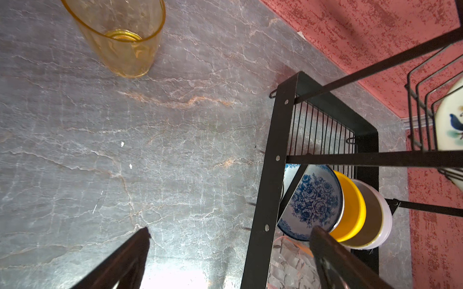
Query: Lateral shift needed to align the end effector with the blue-white bowl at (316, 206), in m? Use signs: + is right.
Result: +0.145
Query: The gripper needs to line up with the dish rack at (319, 133); what side-to-side move does that take, in m? Use signs: + is right.
Result: +0.221
Query: Checking: how far is the dish rack at (319, 133) from my camera right now, in m?
Result: 0.396
